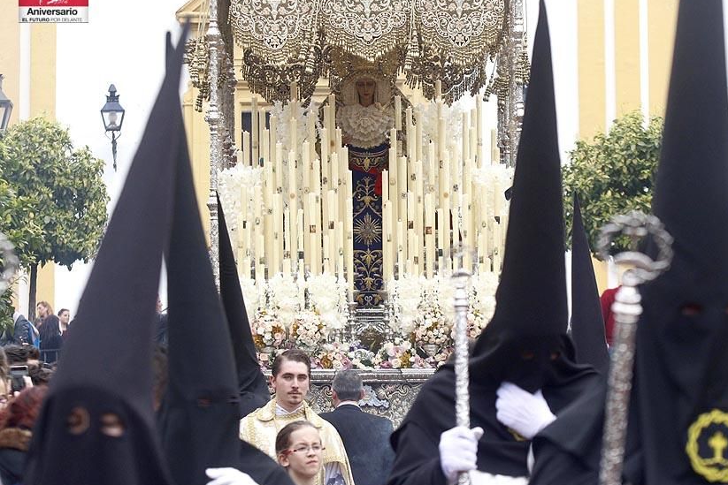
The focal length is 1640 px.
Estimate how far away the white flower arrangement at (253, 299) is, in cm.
1295.3
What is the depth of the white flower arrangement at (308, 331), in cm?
1279.7
